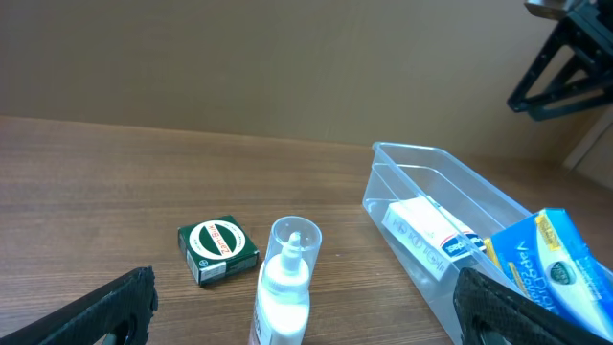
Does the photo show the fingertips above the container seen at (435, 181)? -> No.
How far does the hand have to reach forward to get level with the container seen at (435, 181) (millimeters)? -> 368mm in the pointing direction.
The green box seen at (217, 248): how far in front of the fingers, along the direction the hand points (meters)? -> The green box seen at (217, 248): 0.176m.
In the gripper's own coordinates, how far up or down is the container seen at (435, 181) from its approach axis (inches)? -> It's 6.2in down in the gripper's frame.
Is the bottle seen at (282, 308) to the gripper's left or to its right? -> I'm going with left.
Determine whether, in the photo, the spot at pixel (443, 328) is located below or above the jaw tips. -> In the photo, the spot at pixel (443, 328) is below the jaw tips.
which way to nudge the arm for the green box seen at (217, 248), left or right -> Going by the photo, left.
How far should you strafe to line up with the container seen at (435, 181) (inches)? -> Should be 8.1in right.
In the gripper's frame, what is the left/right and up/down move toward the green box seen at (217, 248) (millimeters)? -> You'd move 89mm left and 133mm down.
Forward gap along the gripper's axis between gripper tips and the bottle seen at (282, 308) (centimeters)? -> Around 5.6cm forward.
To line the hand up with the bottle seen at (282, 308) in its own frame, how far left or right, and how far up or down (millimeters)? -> Shift 13mm left and 77mm down.
